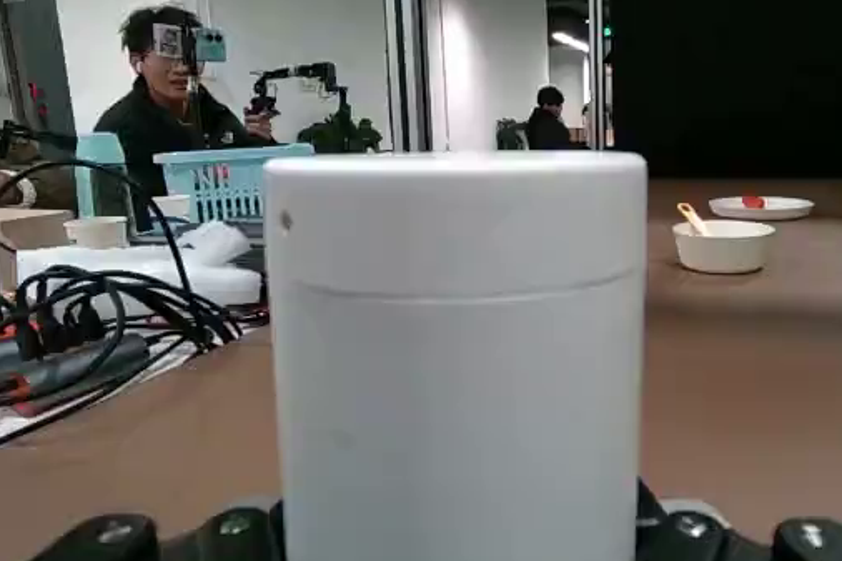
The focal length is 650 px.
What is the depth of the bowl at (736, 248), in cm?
74.5
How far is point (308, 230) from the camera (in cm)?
8.1
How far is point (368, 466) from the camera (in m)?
0.084
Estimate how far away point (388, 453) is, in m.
0.082
